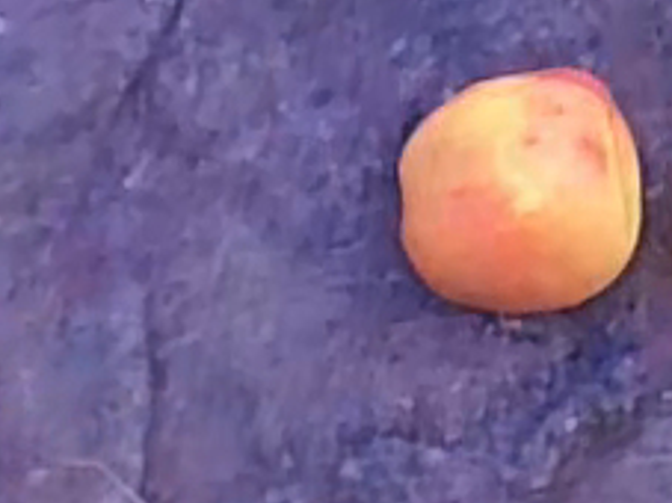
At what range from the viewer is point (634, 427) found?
0.528 m

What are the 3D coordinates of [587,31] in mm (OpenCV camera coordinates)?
(81, -71, 564)

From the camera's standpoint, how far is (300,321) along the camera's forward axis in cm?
55.5

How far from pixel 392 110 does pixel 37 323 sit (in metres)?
0.130

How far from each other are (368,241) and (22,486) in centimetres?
12.9

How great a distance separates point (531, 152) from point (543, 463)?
0.313 ft

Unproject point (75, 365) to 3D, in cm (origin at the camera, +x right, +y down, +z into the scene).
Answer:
(-8.0, 3.5, 56.2)

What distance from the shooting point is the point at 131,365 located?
1.849 feet

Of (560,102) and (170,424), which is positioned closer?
(560,102)

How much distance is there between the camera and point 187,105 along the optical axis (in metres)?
0.587

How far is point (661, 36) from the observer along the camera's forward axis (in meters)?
0.564

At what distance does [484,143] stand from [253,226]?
99mm

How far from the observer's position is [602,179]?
1.656 ft

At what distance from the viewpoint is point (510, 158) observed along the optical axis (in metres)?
0.504

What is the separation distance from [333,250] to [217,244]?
1.50 inches

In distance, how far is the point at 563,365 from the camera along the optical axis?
542mm

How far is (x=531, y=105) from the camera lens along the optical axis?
503 millimetres

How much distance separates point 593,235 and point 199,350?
0.441 feet

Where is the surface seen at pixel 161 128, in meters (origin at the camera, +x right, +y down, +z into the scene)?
(-0.057, -0.040, 0.589)
